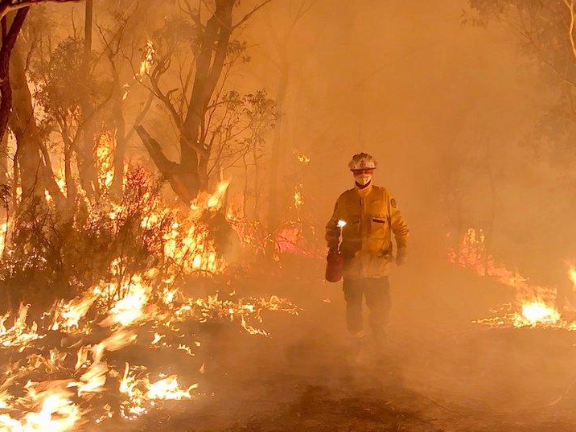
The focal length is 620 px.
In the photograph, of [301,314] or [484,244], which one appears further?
[484,244]

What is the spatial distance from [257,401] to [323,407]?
0.63m

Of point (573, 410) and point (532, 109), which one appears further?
point (532, 109)

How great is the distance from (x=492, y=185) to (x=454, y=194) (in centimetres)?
180

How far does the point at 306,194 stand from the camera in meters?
24.2

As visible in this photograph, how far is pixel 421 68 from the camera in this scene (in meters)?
27.2

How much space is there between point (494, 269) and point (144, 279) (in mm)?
13608

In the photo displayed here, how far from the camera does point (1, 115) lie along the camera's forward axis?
6301mm

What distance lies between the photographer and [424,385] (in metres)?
6.32

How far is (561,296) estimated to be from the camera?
12.7 metres

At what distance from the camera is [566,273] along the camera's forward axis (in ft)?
49.1

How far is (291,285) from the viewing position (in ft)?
44.7

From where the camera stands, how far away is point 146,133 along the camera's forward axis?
12381 millimetres

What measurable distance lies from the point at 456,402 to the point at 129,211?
5029 mm

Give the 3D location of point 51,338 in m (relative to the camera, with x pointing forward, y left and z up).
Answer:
(6.53, 2.45, -1.27)

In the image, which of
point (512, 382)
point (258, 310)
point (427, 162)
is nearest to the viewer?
point (512, 382)

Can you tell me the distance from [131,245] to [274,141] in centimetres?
1208

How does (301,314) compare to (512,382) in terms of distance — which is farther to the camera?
(301,314)

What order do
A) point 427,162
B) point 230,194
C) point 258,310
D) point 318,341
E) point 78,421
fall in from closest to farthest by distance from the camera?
point 78,421
point 318,341
point 258,310
point 427,162
point 230,194

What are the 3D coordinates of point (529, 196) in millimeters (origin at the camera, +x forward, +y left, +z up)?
(20059, -8000, 640)

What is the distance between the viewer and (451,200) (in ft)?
74.8

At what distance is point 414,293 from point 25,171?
29.2 feet

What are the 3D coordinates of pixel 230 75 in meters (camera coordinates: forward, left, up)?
(26.37, 2.43, 5.98)
